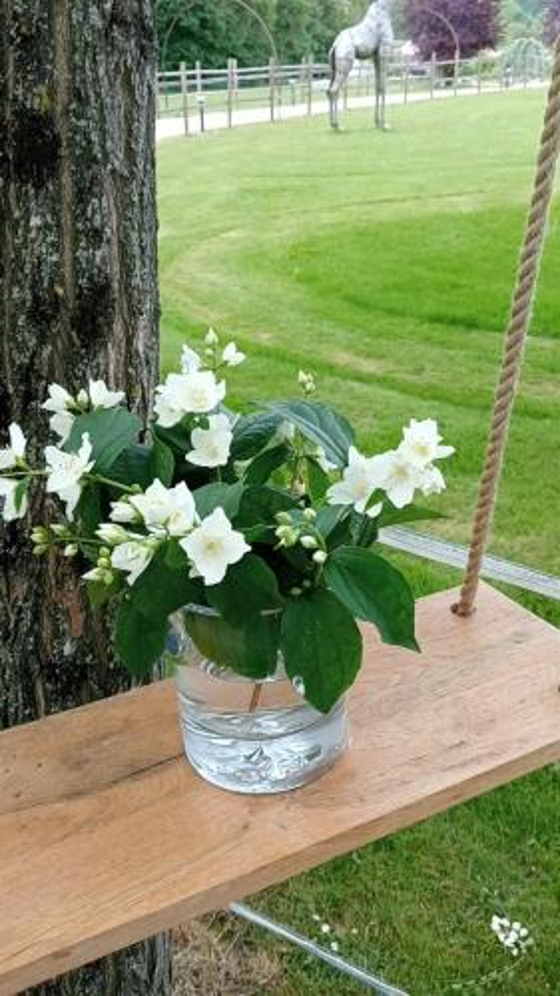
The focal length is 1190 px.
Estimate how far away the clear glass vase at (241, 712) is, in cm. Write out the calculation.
Opposite edges: (212, 612), (212, 785)
Physical size ~ 11.0 cm
Size in the image = 785 - 612 = 173 px
Depth = focal length * physical size / size in the image = 1190 * 11.0 / 173 = 75.7 cm
